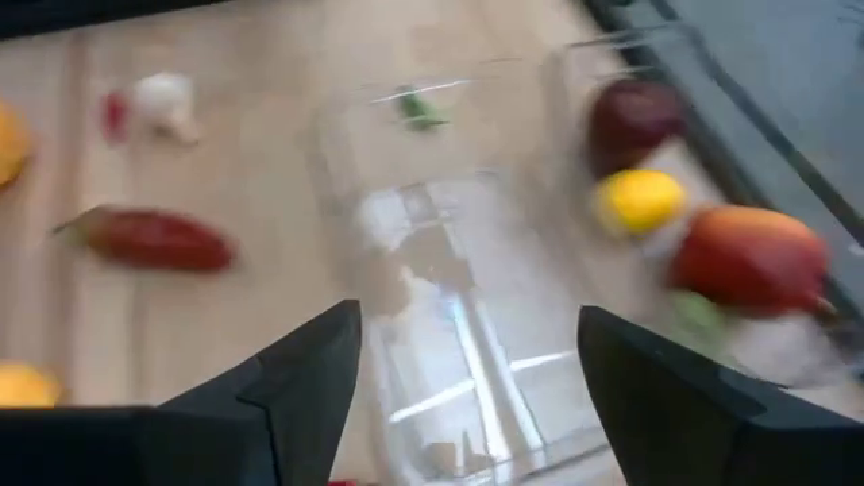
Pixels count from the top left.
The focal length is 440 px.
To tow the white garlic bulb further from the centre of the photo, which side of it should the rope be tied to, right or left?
left

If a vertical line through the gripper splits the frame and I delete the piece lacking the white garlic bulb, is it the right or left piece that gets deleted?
right

